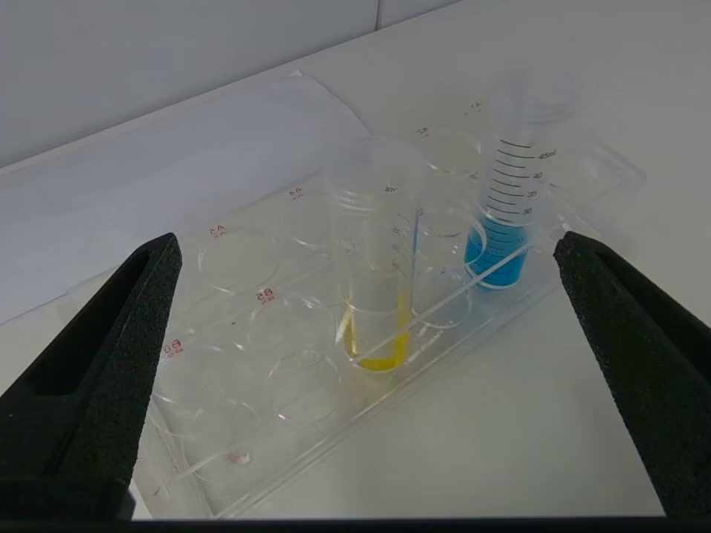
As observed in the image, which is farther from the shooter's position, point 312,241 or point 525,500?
point 312,241

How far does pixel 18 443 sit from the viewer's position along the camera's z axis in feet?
0.20

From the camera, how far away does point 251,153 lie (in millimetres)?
317

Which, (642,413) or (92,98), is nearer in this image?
(642,413)

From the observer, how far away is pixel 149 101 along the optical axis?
332mm

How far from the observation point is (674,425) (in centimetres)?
8.0

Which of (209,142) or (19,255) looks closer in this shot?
(19,255)

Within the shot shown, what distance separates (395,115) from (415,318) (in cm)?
16.9

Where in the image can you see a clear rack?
[278,414]

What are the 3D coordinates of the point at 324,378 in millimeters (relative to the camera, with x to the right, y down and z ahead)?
(-15, 55, 233)

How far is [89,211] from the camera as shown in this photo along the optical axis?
279 mm

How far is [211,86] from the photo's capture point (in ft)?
1.17

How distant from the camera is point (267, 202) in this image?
295 mm

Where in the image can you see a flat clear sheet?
(87, 215)

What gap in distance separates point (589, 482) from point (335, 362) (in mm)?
127

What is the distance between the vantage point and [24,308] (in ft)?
0.79

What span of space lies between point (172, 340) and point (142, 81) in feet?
0.63

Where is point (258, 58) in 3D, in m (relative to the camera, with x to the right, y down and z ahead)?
(-0.076, -0.161, 0.365)

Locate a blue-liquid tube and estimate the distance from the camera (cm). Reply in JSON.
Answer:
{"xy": [502, 223], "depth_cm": 20.2}

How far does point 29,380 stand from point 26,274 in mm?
222
